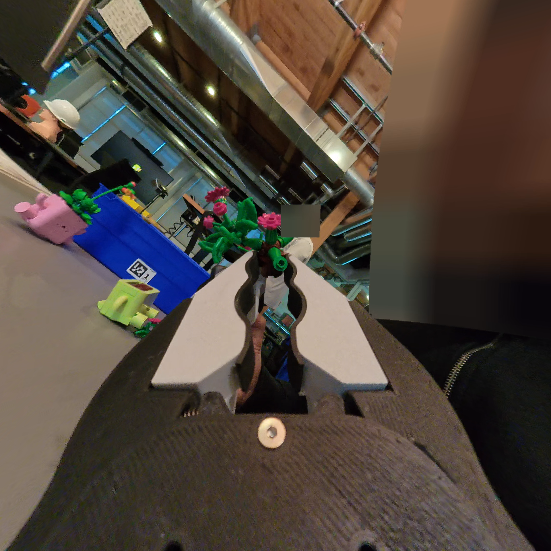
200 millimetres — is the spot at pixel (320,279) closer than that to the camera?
Yes
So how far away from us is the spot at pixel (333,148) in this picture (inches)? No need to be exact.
It's about 104 inches away.
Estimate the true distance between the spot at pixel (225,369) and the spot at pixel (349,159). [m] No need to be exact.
It's about 3.09 metres.
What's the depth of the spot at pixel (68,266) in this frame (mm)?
Approximately 296 millimetres.
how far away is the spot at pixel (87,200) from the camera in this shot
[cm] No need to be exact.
It's roughly 32 centimetres from the lens.
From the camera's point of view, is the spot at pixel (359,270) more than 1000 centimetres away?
No
